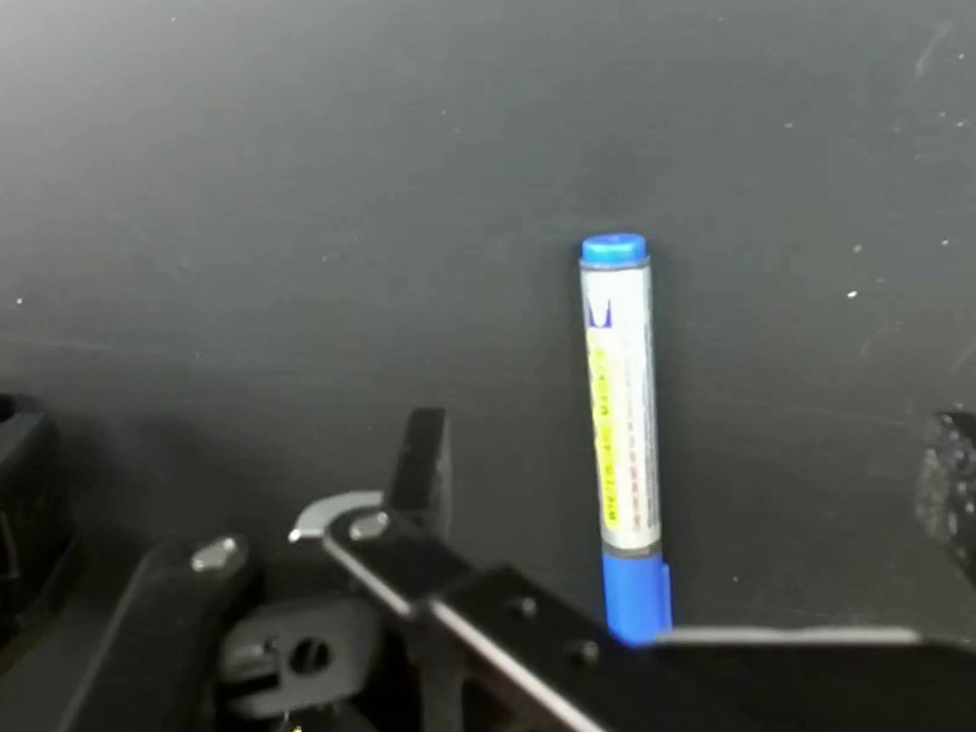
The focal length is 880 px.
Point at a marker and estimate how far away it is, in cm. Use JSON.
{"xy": [614, 253], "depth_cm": 23.0}
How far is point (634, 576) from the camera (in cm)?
25.8
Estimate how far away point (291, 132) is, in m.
0.239
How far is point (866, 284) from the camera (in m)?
0.248
